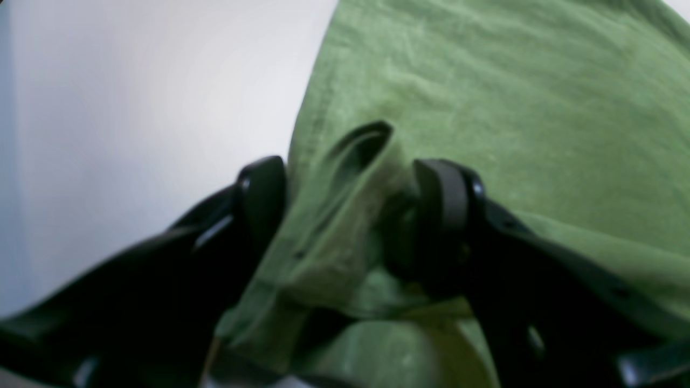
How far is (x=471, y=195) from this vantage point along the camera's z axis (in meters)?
0.080
